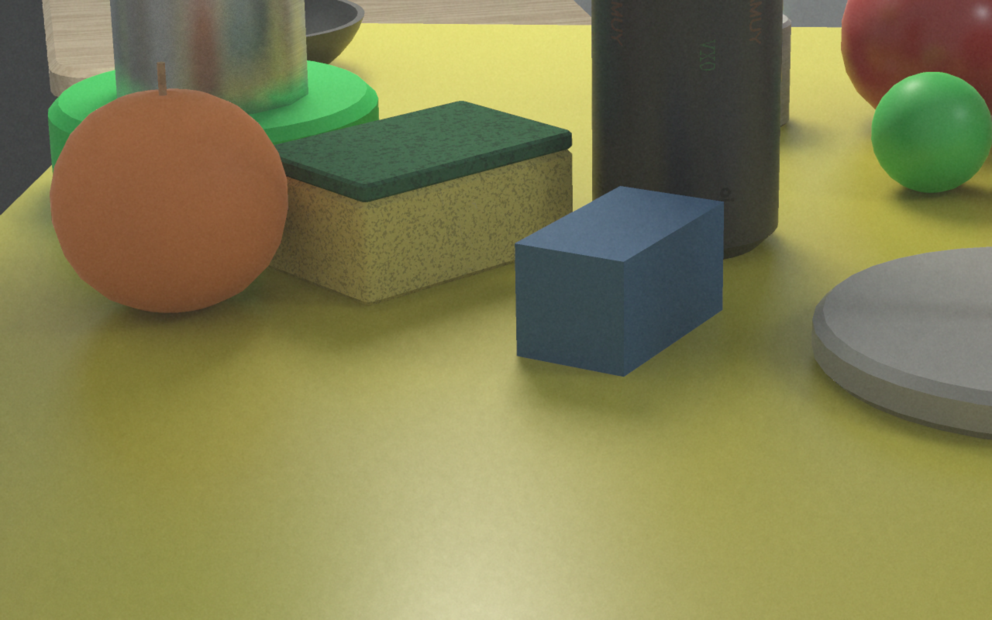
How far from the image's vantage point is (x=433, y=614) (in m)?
0.566

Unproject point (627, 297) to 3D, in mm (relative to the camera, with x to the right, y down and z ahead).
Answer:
(38, -3, 701)

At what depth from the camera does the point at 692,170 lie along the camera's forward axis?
0.787m

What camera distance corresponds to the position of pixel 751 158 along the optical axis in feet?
2.600

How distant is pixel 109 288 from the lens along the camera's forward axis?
746 mm

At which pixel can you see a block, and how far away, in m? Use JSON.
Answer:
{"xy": [618, 280], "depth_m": 0.698}

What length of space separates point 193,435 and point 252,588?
0.326 ft

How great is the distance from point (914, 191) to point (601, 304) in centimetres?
21.2

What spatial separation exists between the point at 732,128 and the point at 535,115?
0.206 m

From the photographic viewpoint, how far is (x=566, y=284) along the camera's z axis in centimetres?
70.8

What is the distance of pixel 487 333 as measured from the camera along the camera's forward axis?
0.744 m

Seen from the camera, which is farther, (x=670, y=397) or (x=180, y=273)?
(x=180, y=273)

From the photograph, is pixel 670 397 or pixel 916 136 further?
pixel 916 136

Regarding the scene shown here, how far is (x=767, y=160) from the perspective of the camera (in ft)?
2.622

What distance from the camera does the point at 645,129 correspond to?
30.95 inches

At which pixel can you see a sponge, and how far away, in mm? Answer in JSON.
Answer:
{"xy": [419, 198], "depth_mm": 769}

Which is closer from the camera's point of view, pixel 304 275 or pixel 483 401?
pixel 483 401

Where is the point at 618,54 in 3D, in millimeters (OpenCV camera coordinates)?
(40, -82, 785)

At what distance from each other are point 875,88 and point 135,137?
32.5 cm
